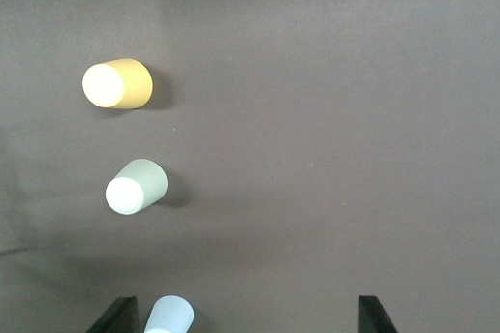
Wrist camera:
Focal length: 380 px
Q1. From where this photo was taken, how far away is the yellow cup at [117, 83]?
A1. about 49.3 centimeters

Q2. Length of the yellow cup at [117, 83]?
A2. about 10.3 centimeters

